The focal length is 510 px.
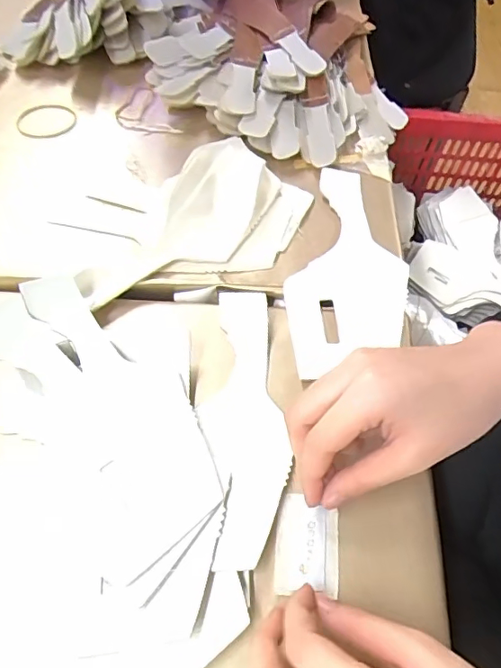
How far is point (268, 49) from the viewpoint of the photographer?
44.7cm

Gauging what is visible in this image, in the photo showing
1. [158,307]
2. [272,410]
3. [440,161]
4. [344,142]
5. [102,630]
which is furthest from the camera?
[440,161]

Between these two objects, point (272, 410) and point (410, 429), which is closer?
point (410, 429)

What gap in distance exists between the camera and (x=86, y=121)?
0.452 metres

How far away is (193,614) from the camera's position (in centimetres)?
25.5

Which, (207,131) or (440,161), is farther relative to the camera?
(440,161)

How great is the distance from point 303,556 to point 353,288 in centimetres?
18.8

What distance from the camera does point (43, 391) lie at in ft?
1.006

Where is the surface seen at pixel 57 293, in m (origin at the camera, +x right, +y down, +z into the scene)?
(-0.129, -0.027, 0.337)

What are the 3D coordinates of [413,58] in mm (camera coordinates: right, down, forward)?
(267, -453, 828)

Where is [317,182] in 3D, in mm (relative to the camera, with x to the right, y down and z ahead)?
(56, -128, 426)

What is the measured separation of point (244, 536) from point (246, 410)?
7.8 centimetres

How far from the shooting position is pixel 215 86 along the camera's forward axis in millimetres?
436

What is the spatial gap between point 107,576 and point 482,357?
231mm

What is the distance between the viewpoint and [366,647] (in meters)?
0.239

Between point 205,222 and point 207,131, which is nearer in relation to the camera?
point 205,222

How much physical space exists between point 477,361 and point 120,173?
311mm

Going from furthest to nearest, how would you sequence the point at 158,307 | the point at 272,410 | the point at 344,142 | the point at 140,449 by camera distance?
the point at 344,142 → the point at 158,307 → the point at 272,410 → the point at 140,449

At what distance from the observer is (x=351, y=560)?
0.291 metres

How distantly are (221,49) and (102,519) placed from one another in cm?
40.5

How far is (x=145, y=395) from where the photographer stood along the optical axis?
0.315 m

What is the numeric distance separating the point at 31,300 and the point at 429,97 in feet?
2.891

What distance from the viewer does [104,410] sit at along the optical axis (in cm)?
30.7
